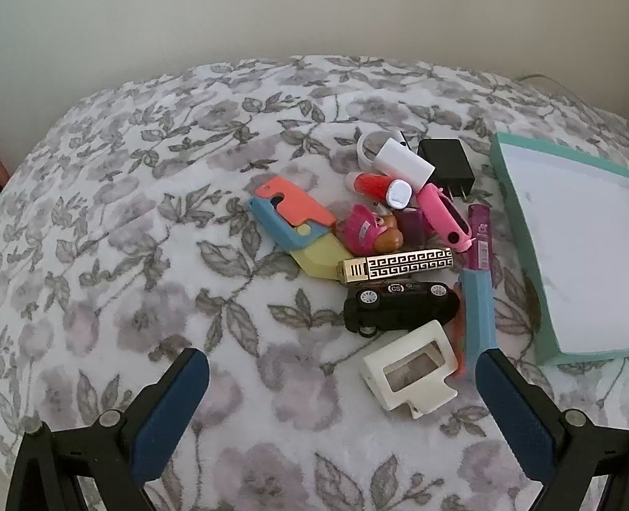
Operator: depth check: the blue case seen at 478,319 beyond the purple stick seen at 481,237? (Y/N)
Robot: N
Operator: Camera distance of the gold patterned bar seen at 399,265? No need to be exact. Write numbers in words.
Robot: twenty-one centimetres
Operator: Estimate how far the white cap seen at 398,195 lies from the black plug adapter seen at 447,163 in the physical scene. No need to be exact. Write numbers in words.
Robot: eight centimetres
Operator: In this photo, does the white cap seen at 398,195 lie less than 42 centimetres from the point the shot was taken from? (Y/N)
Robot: Y
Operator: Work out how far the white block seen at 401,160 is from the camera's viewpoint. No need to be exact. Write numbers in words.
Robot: twenty-two centimetres
